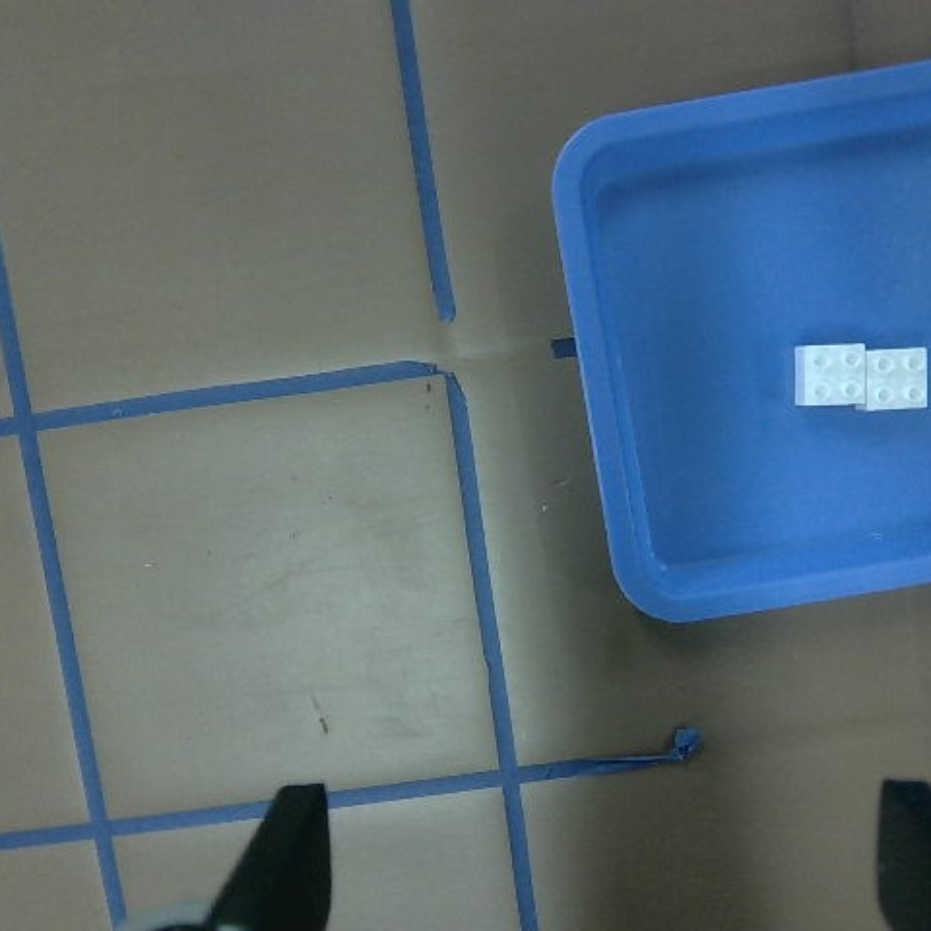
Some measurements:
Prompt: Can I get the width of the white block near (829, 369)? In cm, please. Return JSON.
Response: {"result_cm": 3.5}

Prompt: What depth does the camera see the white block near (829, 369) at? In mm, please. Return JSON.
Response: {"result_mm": 477}

